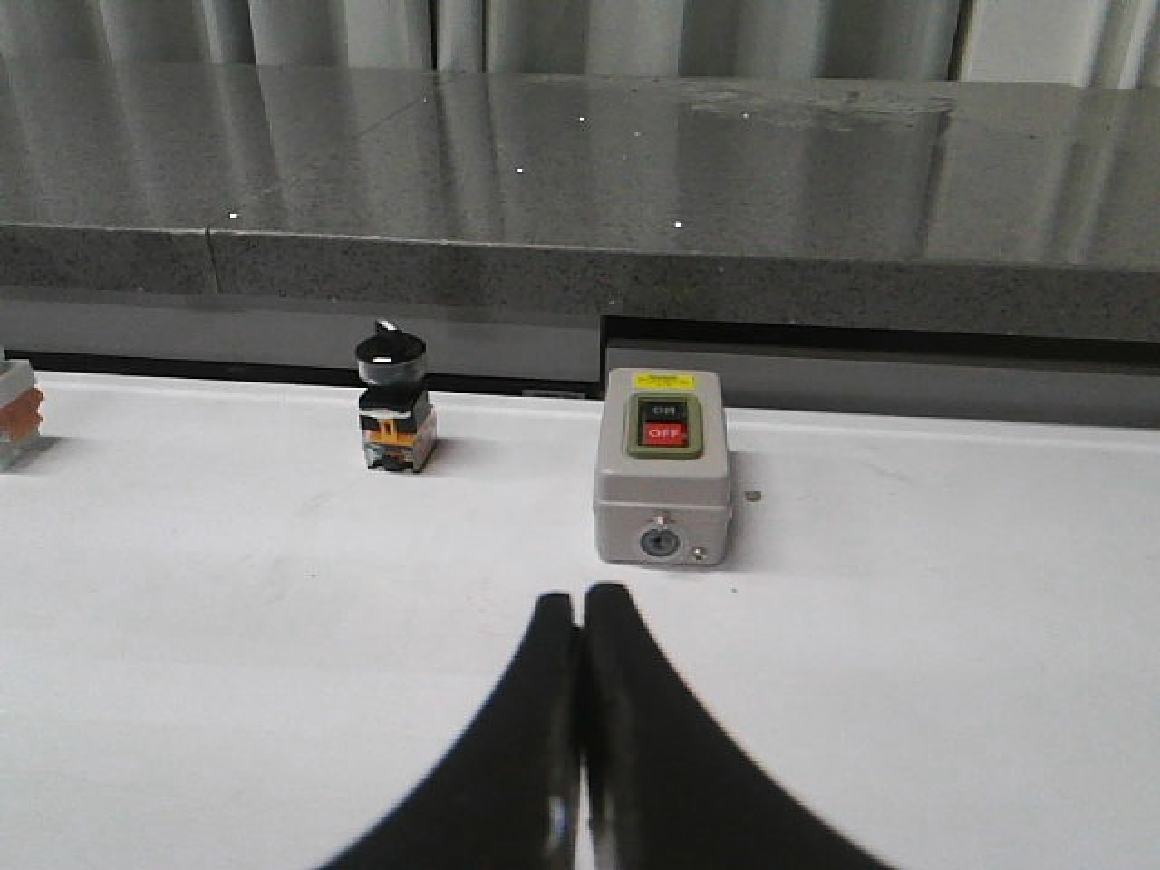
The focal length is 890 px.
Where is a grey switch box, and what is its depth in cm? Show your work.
Pixel: (662, 506)
Opposite edges: (597, 466), (729, 466)
Size in pixels = 729 - 597 = 132 px
True size: about 5.6 cm
Distance = focal length * true size / size in pixels = 890 * 5.6 / 132 = 37.8 cm
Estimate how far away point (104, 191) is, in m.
0.570
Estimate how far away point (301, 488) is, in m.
0.449
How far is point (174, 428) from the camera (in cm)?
49.9
